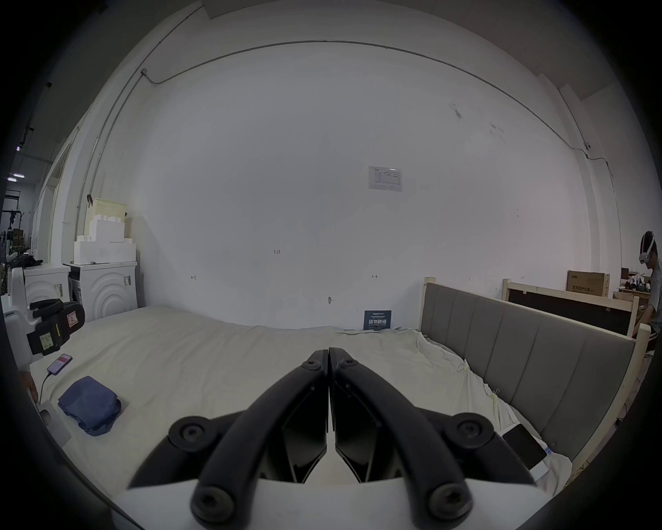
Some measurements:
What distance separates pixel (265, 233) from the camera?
118.0 centimeters

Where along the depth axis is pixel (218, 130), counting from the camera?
113.2 centimeters

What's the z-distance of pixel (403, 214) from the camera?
118.7 centimeters

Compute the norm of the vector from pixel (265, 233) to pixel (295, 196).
30.1 centimeters

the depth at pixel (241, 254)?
118.2 centimeters

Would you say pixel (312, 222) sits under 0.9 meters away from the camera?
no

